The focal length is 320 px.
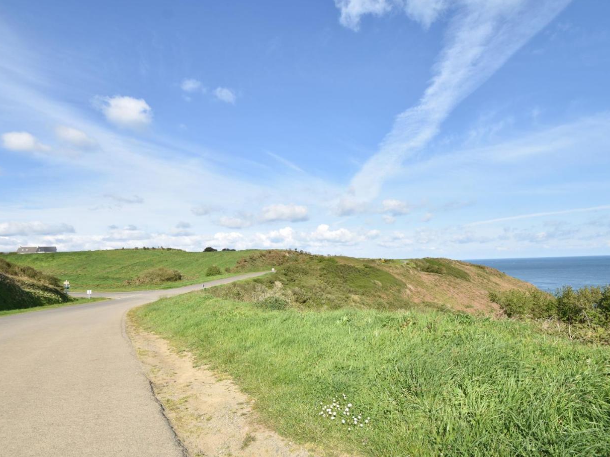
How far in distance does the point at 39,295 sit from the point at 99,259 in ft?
173

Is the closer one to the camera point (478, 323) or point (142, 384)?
point (142, 384)

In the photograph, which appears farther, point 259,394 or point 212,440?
point 259,394

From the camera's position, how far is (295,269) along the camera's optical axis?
1655 inches

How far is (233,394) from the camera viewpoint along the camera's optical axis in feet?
20.9

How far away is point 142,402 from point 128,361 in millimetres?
3368

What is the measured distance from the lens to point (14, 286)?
950 inches

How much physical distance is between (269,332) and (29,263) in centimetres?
8385

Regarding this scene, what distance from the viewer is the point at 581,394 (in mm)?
4102

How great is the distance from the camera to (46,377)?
758 cm

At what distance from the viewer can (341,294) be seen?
114 ft

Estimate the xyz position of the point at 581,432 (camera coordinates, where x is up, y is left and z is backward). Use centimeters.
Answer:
(-227, -306, -353)

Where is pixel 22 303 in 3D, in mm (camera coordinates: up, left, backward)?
(-5451, 20190, -23374)

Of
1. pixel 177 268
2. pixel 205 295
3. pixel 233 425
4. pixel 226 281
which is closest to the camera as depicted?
pixel 233 425

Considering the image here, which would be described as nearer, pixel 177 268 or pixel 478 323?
pixel 478 323

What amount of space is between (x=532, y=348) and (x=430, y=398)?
108 inches

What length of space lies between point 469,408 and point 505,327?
15.5 feet

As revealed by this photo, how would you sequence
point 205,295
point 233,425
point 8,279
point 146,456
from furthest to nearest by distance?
point 8,279 → point 205,295 → point 233,425 → point 146,456

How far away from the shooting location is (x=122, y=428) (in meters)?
5.05

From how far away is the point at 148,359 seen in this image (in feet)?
30.2

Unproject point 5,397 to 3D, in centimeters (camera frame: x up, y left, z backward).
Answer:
(-335, 588, -639)

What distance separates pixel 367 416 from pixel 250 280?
29.4m

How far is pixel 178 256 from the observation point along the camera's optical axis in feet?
239
